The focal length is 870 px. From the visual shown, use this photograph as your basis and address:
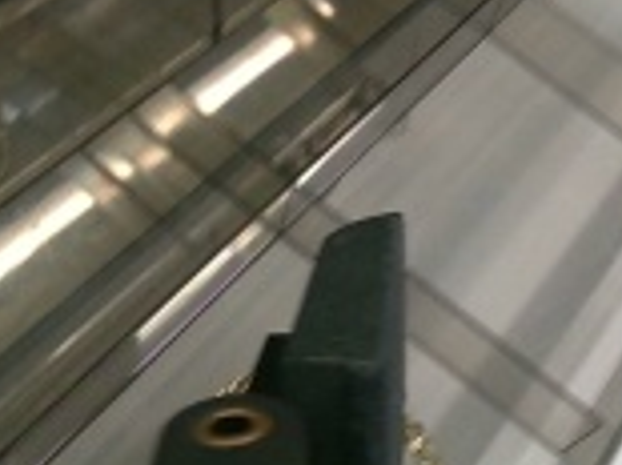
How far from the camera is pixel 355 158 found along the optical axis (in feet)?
0.71

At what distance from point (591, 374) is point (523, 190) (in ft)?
0.17

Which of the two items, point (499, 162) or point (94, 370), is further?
point (499, 162)

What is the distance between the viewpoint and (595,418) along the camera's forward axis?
0.19 meters

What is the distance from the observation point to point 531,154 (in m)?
0.22

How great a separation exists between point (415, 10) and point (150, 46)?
89 millimetres

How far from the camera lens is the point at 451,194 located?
215mm

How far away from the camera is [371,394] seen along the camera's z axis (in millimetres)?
75

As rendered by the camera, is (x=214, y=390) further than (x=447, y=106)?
No

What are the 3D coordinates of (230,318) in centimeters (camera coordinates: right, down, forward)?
(-1.7, 1.9, 19.3)

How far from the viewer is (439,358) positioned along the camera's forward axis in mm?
191

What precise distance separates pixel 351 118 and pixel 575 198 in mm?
61

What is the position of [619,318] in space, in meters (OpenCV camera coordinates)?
(0.074, 0.021, 0.199)

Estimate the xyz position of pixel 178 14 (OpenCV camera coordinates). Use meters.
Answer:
(-0.018, -0.031, 0.126)

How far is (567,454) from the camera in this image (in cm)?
18.1

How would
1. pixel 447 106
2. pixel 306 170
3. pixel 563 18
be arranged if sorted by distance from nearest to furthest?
pixel 306 170 < pixel 447 106 < pixel 563 18

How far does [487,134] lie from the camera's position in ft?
0.74

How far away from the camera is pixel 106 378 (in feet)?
0.60

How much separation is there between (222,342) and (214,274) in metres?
0.02

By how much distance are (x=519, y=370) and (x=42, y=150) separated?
0.12 m

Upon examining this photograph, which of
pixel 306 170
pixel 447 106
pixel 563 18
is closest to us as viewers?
pixel 306 170
